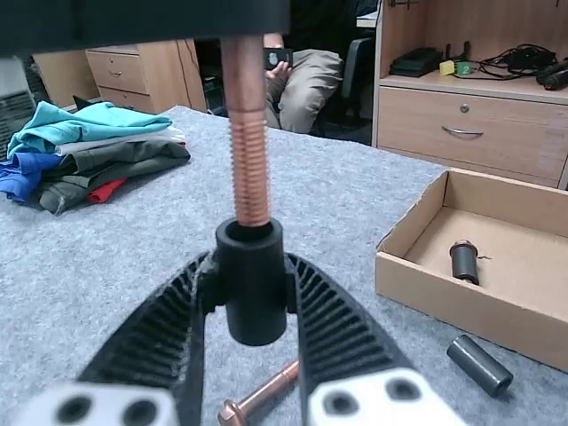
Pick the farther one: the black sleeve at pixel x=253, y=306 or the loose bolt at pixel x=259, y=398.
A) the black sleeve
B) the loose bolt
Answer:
B)
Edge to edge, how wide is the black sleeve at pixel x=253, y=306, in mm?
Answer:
20 mm
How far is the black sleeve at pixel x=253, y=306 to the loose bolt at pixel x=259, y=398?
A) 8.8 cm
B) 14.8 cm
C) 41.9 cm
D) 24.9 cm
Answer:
B)
